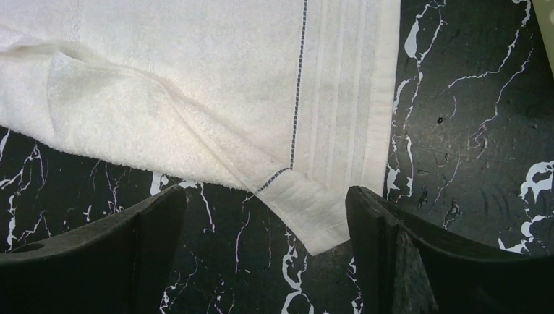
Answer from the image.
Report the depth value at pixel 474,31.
8.3 in.

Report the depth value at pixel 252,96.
10.1 in.

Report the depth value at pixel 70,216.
12.2 in.

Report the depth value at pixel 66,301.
2.6 in.

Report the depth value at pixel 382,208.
4.2 in.

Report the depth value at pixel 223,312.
10.4 in.

